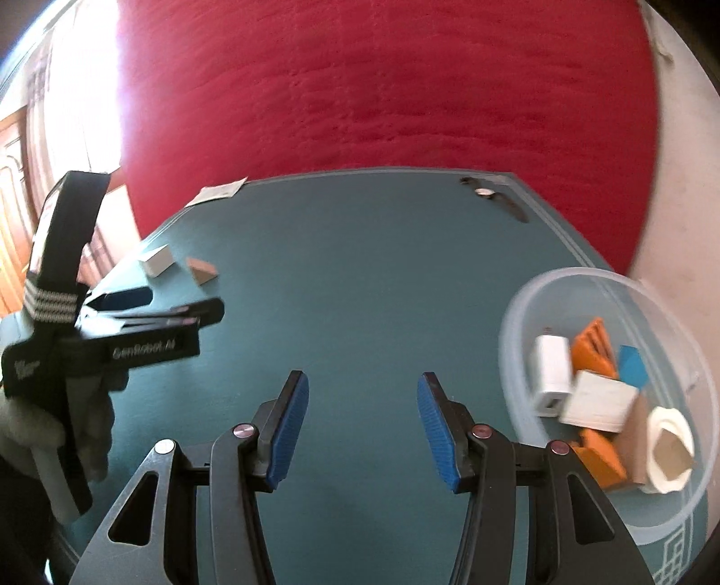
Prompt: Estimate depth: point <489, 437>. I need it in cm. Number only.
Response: 7.1

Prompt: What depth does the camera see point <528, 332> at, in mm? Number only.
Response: 160

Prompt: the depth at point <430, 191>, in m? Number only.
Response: 0.424

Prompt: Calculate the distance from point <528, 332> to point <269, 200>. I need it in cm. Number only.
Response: 47.1

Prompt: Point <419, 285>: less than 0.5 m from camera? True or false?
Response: True

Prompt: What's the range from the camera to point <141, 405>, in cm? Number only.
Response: 16.3

